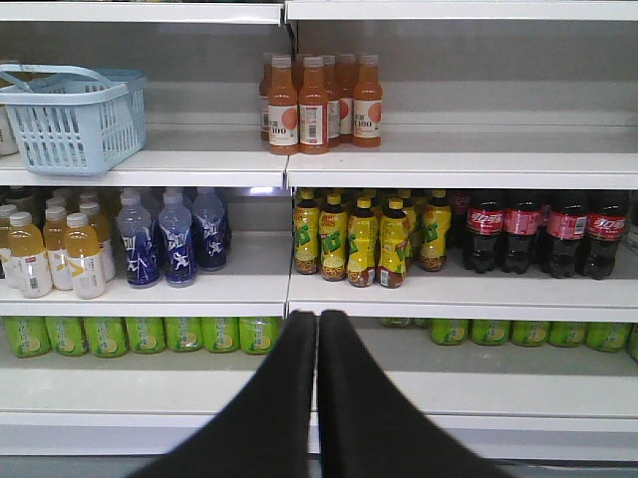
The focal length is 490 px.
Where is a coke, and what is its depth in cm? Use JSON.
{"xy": [485, 201], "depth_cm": 112.2}
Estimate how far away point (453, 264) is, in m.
1.215
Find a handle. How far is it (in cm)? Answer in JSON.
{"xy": [103, 79], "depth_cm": 88.0}
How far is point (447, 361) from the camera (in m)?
1.268
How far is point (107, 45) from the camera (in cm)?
120.1
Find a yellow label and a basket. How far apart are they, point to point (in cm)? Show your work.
Yellow label: pixel (437, 218), depth ≈ 112.9 cm
Basket: pixel (76, 119), depth ≈ 85.6 cm
Gap across the image ≈ 70.9 cm
Depth gap = 112.9 - 85.6 = 27.3 cm
Straight-line distance = √(gap across the image² + depth gap²) = √(70.9² + 27.3²) = 76.0 cm
